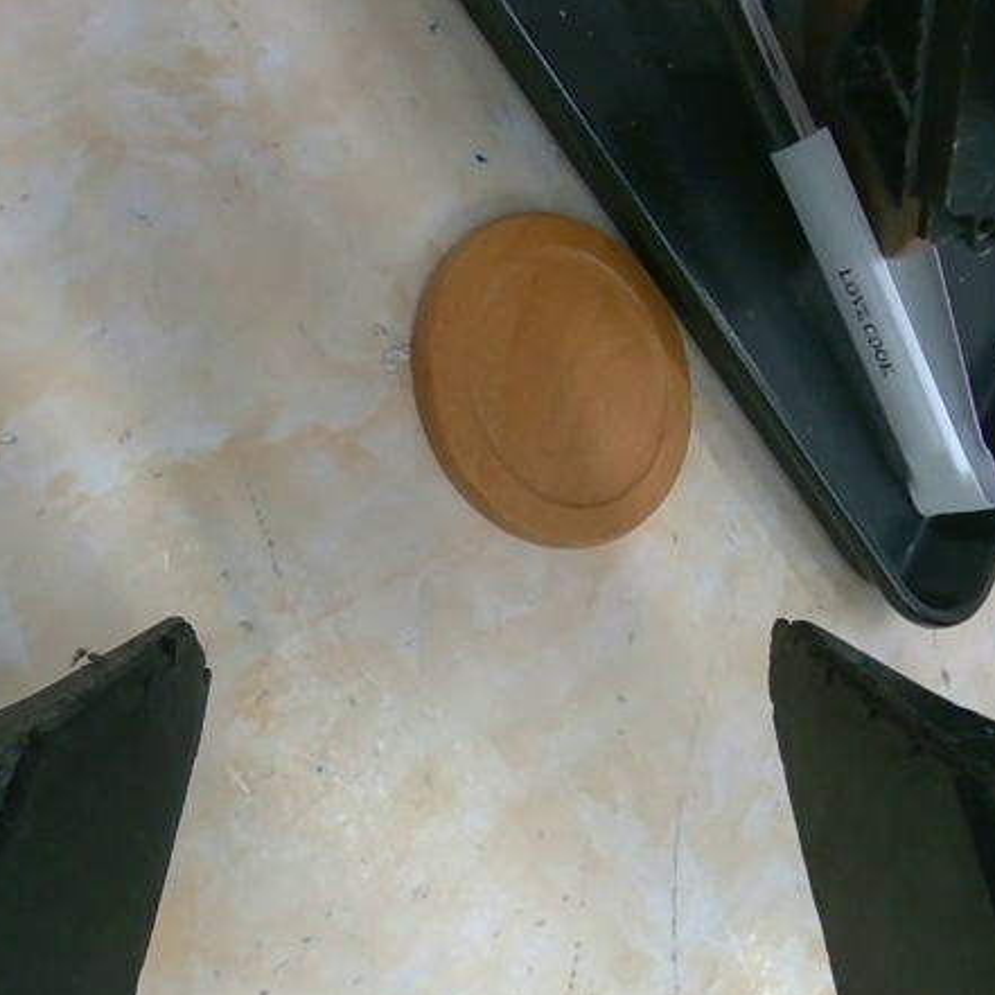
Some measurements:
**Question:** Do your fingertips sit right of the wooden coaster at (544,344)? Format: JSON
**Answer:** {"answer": false}

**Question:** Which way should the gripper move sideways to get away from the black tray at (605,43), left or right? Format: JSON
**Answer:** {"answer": "left"}

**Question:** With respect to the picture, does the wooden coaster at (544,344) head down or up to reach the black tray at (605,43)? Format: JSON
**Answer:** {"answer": "up"}

